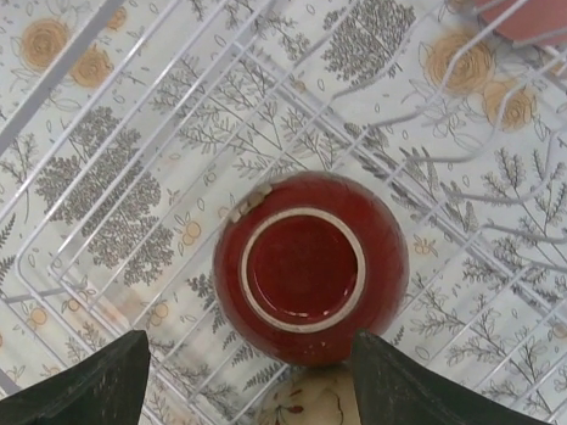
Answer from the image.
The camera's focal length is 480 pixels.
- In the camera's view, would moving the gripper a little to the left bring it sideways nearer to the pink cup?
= no
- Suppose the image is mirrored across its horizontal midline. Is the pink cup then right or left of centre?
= right
